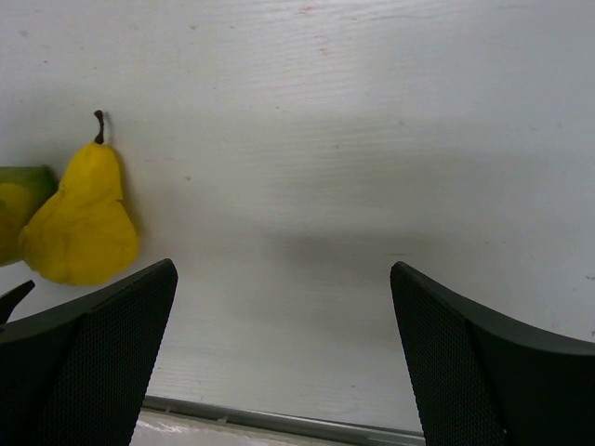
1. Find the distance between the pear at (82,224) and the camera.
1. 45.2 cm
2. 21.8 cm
2. 21.8 cm
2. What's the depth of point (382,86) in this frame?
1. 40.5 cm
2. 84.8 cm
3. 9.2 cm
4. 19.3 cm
4. 19.3 cm
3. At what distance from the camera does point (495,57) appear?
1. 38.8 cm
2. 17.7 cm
2. 17.7 cm
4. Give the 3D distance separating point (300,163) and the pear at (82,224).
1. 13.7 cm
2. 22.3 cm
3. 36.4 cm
1. 13.7 cm
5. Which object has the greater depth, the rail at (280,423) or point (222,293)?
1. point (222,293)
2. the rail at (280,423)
2. the rail at (280,423)
